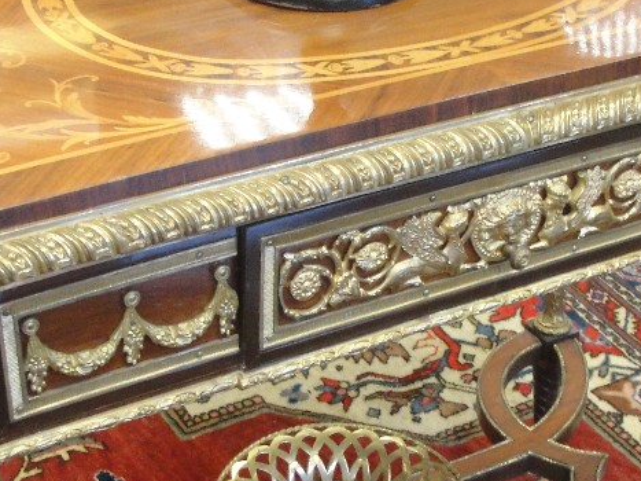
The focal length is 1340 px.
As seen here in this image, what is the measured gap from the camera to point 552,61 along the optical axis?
1.24 meters

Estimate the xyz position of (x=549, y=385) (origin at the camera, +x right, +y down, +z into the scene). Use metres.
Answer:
(0.36, 0.23, 2.10)

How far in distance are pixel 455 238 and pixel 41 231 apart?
1.32ft

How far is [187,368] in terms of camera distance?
3.89 ft

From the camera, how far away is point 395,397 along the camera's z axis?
7.33 feet

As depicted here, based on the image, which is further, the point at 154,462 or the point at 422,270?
the point at 154,462

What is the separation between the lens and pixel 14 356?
108 centimetres

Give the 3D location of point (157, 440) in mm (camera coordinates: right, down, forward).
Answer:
(-258, 316, 2121)

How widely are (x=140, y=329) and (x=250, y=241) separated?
12cm

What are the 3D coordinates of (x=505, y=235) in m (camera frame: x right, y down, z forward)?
(0.18, 0.00, 1.28)

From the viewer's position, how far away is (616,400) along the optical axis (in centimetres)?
224

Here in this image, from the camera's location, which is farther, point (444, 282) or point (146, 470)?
point (146, 470)

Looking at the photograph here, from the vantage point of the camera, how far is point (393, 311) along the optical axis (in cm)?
126

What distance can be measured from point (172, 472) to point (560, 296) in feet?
2.15

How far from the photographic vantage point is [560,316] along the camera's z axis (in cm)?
206

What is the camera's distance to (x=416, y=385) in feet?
7.42

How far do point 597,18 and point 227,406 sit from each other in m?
1.08

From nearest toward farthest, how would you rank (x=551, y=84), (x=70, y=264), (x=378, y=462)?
(x=70, y=264) < (x=551, y=84) < (x=378, y=462)

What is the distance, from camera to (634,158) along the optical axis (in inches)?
52.0

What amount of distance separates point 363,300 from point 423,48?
24 centimetres

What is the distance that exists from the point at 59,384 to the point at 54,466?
0.98 m

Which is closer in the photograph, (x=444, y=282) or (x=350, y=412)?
(x=444, y=282)

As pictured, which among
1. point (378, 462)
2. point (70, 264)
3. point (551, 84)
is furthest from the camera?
point (378, 462)
